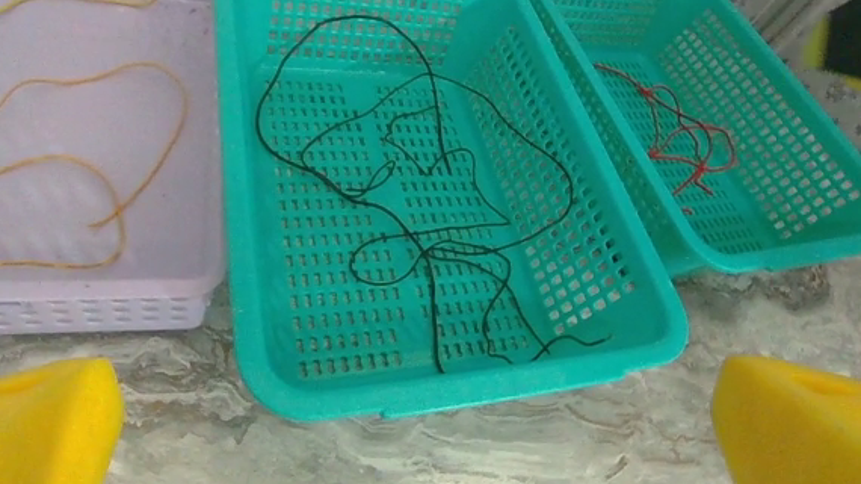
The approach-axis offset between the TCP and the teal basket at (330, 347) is 226 mm.
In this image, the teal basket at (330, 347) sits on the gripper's left.
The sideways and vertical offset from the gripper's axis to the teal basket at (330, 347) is 53 mm to the left and 197 mm down.
